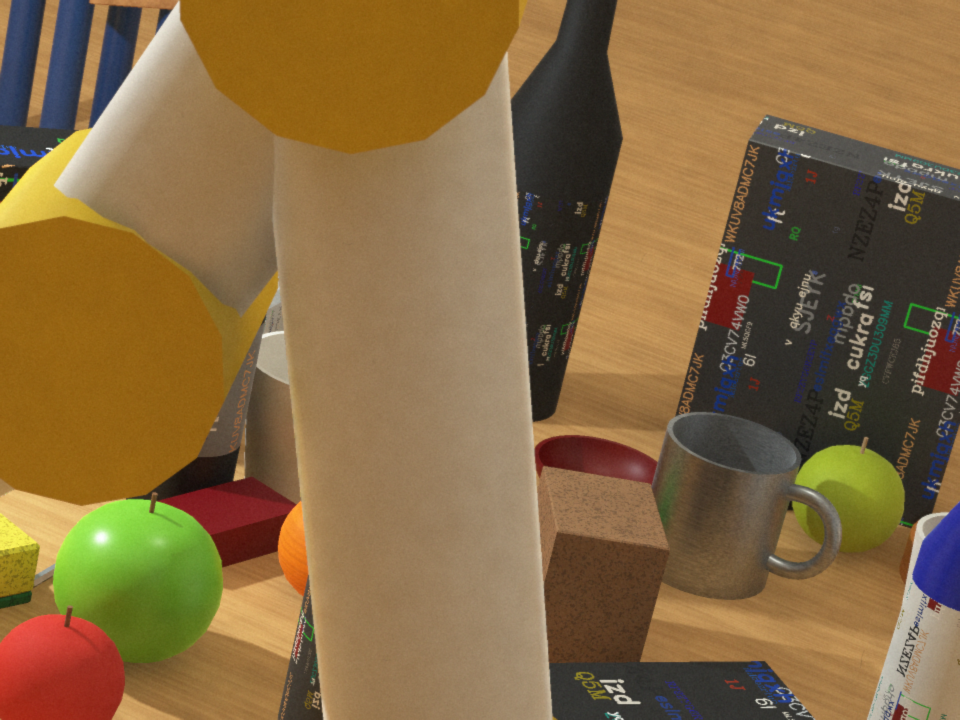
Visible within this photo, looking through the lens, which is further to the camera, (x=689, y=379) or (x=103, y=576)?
(x=689, y=379)

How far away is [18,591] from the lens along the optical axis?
1365mm

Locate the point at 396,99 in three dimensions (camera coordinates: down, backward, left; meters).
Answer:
(-0.077, -0.805, 0.025)

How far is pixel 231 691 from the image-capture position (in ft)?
4.39

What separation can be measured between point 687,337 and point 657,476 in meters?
0.38

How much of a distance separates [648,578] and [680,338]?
0.52 meters

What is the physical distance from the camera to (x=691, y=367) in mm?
1699

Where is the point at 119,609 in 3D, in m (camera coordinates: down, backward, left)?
(0.119, -1.300, 0.172)

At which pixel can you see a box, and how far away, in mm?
(598, 565), 1406 mm

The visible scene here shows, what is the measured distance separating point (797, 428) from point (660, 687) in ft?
1.15

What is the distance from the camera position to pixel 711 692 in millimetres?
1389

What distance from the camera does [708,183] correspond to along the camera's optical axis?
7.399ft

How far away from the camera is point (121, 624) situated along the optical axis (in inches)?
51.31

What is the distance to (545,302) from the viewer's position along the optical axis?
168.5 centimetres

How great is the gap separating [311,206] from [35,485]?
150mm

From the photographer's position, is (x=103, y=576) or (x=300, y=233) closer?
(x=300, y=233)

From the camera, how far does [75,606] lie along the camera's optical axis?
51.59 inches

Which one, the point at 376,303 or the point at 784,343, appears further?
the point at 784,343
